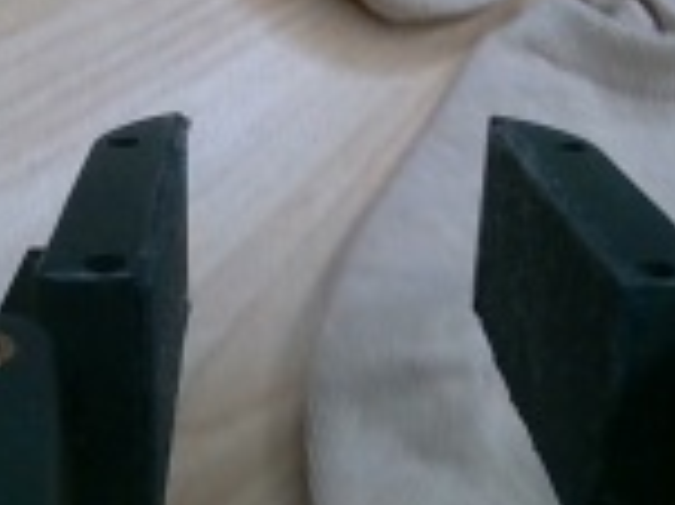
3D distance between the surface at (319, 207) and the surface at (158, 239) ... 83 millimeters
distance from camera to the surface at (319, 207) ... 164 millimeters
depth of the surface at (6, 87) ... 159 millimeters
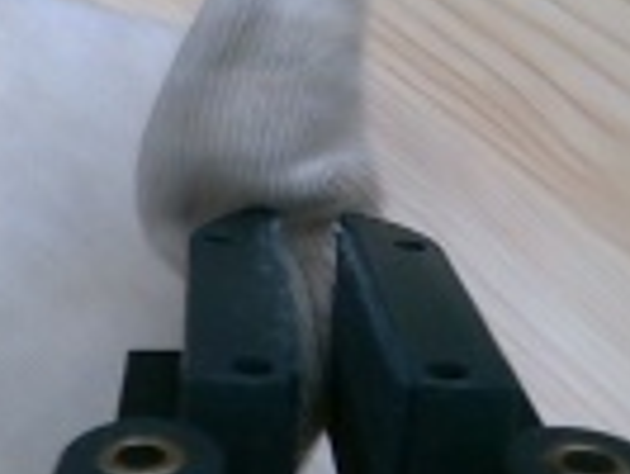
3D distance between the surface at (291, 348) and the surface at (220, 376) ... 7 millimeters
distance from camera to the surface at (532, 7) ... 190 millimeters
depth of the surface at (45, 376) ... 130 millimeters
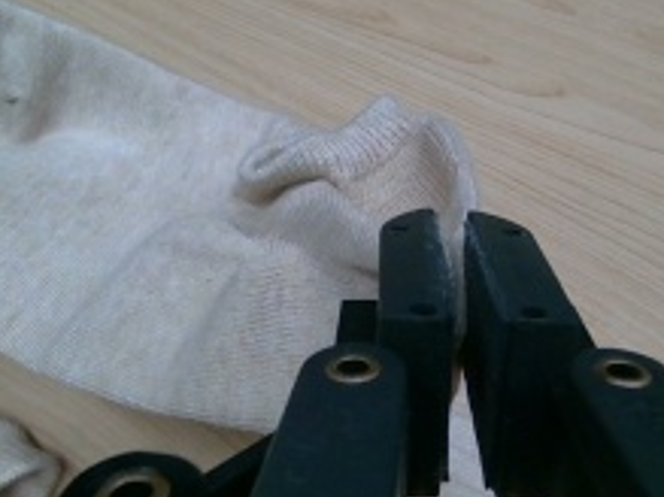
3D distance between the surface at (128, 192) and the surface at (153, 222) ... 13 millimeters
distance from camera to the surface at (128, 192) ... 157 millimeters
depth of the surface at (153, 222) ... 150 millimeters
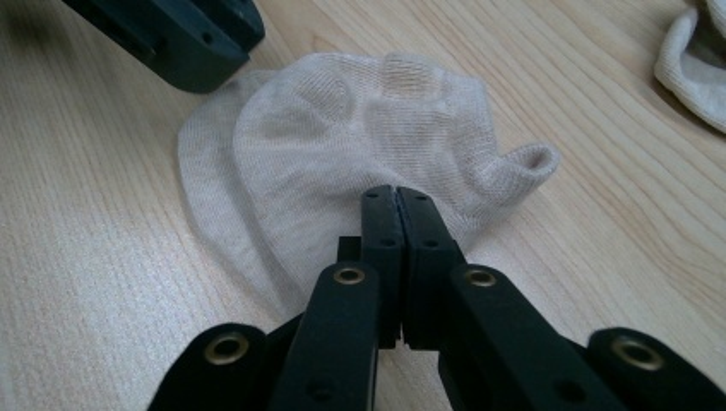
3D distance between the surface at (586, 331) and the surface at (665, 297) ... 31 millimeters
distance from camera to the surface at (577, 105) ... 149 millimeters
depth of the surface at (422, 285) ... 71 millimeters
